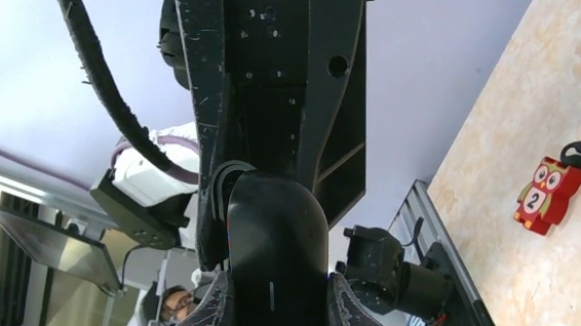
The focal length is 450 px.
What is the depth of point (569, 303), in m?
0.37
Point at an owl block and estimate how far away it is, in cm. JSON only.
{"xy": [557, 178], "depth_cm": 41.1}
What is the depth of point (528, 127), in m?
0.53
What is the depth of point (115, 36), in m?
0.72
